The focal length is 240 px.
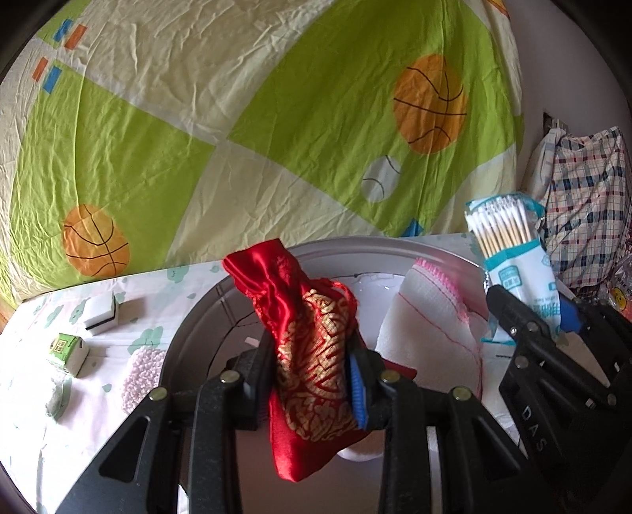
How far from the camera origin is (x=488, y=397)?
0.378 feet

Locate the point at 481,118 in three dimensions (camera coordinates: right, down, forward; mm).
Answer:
(280, -247, 258)

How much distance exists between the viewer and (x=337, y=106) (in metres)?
0.26

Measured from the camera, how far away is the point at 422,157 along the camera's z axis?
0.30 meters

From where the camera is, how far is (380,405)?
69 millimetres

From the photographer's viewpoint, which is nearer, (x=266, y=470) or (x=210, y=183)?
(x=266, y=470)

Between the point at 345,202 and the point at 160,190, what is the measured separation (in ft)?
0.84

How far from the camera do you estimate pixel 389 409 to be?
68 mm

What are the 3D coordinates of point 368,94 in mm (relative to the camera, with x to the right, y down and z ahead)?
(78, -232, 251)

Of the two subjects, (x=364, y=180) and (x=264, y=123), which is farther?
(x=364, y=180)

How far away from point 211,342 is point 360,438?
0.15 metres

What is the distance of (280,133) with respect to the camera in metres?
0.27

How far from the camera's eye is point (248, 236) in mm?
350

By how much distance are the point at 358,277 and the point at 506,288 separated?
0.17 metres

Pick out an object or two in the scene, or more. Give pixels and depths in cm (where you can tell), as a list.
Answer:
- round metal basin [205,316]: 18.0 cm
- white wad [53,392]
- small green box [67,350]
- basketball-print sheet [237,119]: 23.6 cm

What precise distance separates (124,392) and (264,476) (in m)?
0.13

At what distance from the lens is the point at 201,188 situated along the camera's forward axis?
0.936 feet

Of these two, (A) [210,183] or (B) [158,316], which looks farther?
(A) [210,183]
